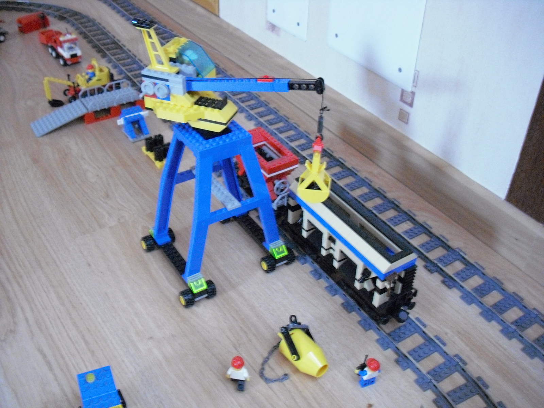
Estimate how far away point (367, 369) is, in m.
0.63
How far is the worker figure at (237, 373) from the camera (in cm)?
63.6
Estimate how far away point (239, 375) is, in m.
0.63
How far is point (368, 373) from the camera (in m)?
0.63
